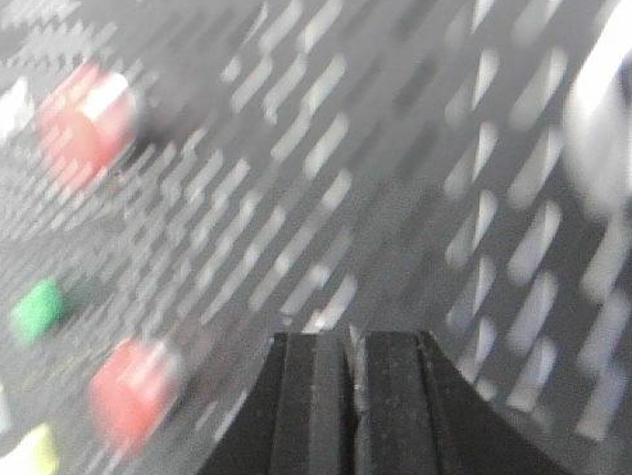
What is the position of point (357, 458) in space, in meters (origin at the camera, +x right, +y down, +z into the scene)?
(0.005, 0.027, 0.080)

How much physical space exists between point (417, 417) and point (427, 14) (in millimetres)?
110

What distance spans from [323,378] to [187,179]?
0.166 metres

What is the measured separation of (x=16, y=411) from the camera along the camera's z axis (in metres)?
0.489

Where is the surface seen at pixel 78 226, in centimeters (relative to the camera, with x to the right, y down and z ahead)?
(-12.5, -0.6, 34.6)

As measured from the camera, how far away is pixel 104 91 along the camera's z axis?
26.2cm

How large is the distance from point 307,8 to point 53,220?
246 mm

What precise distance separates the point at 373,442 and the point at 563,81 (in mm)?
96

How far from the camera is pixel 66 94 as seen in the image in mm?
269

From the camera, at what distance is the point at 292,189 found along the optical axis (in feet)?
0.676

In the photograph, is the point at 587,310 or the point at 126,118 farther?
the point at 126,118

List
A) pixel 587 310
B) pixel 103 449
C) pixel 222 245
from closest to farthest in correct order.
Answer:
pixel 587 310
pixel 222 245
pixel 103 449

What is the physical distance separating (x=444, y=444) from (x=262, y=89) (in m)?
0.152

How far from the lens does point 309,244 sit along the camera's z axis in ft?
0.676

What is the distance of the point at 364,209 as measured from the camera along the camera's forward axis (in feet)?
0.611

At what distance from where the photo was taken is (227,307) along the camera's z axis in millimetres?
247

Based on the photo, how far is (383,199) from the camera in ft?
0.592

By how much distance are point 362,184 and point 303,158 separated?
25 mm

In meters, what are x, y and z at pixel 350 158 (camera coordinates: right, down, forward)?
(0.010, -0.023, 0.186)

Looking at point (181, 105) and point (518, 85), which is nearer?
point (518, 85)

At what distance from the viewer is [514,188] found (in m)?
0.150

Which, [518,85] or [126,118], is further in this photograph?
[126,118]

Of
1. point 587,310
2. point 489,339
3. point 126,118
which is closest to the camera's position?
point 587,310
